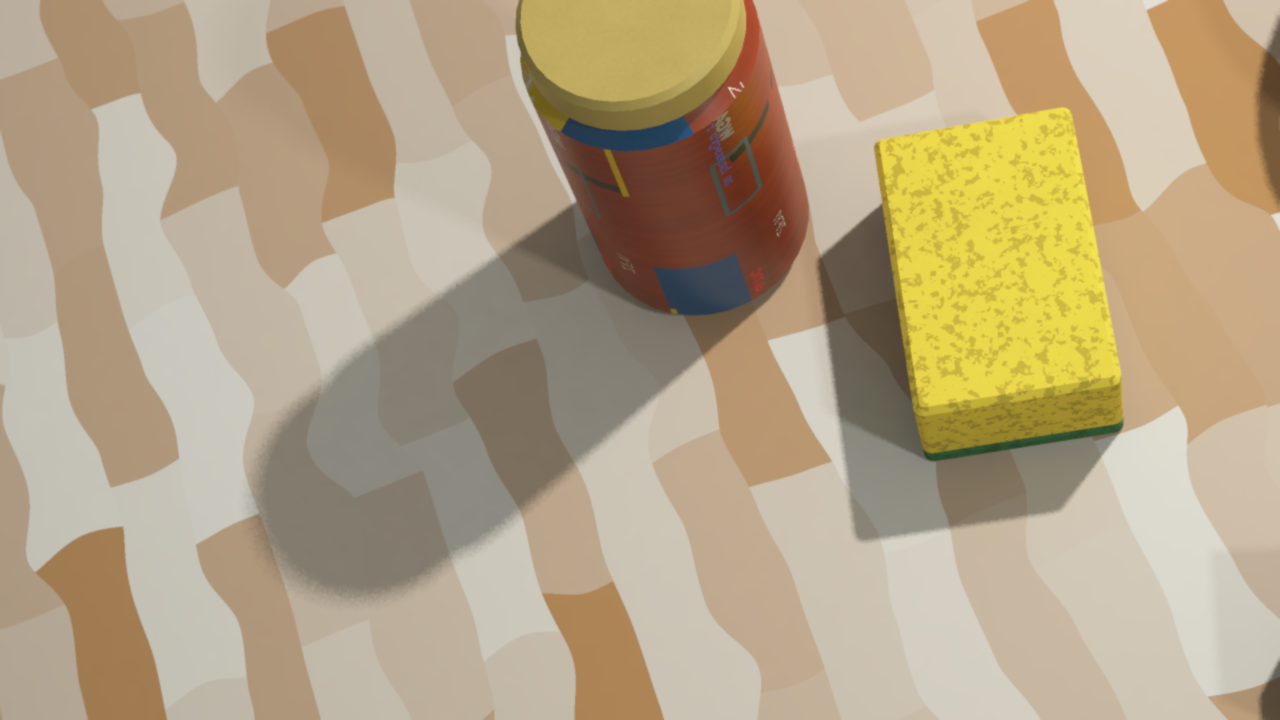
> Tell me how wide the sponge is. In millimeters, please.
61
> What's the physical length of the sponge (millimeters)?
101
> Estimate how far from the lens the sponge is. In millimeters, please.
779
